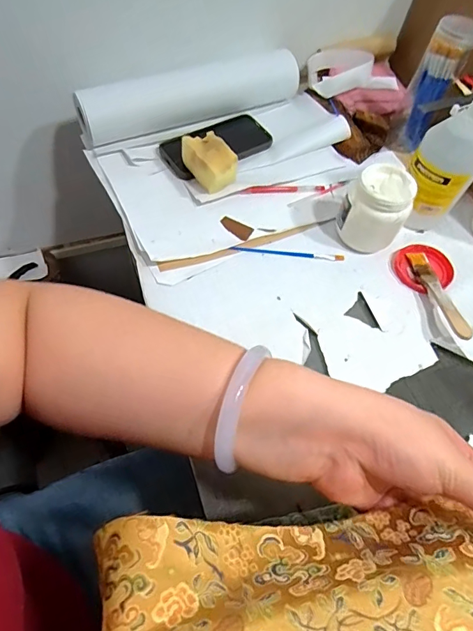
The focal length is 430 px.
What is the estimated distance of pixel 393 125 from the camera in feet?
2.249

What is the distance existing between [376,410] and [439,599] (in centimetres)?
9.2

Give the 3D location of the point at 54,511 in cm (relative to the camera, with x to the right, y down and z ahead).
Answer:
(-21.9, 23.3, 53.0)

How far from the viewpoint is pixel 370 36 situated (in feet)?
2.349

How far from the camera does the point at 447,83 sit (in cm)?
58.5

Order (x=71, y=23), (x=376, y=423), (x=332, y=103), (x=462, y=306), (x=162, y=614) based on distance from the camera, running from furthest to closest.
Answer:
(x=332, y=103) > (x=462, y=306) > (x=71, y=23) > (x=376, y=423) > (x=162, y=614)

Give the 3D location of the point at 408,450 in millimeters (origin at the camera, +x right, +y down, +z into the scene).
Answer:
(97, 75, 256)

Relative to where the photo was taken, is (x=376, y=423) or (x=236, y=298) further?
(x=236, y=298)

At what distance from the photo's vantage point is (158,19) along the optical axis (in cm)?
47.0

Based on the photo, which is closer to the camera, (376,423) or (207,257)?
(376,423)

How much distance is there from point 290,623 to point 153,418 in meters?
0.131

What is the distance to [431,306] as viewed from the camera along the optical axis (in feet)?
1.752

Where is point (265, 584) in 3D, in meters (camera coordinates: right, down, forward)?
(0.015, 0.141, 0.242)

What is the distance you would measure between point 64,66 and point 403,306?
50.9cm

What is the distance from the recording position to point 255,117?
0.677 meters

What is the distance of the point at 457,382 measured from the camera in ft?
1.647

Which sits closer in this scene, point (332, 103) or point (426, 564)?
point (426, 564)

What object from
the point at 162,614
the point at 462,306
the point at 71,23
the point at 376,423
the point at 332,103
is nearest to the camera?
the point at 162,614

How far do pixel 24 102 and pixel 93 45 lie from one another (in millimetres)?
178

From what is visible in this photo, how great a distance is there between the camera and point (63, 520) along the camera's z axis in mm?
525

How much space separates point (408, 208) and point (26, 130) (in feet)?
1.924

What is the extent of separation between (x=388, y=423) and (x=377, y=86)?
623 millimetres

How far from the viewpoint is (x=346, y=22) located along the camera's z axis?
682mm
